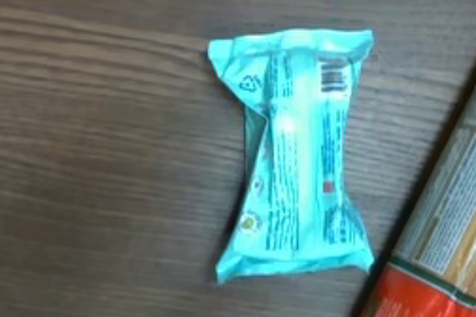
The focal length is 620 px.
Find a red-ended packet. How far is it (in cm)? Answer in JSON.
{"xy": [446, 316], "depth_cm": 29.7}
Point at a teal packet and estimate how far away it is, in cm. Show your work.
Position in the image: (291, 70)
Edge pixels: (290, 30), (298, 272)
Apparent size = sqrt((298 - 290)**2 + (272 - 30)**2) = 242 px
Physical size ~ 12.4 cm
Depth = focal length * physical size / apparent size = 620 * 12.4 / 242 = 31.8 cm
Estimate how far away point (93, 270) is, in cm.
32.4
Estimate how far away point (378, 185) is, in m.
0.341
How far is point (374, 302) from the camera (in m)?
0.319
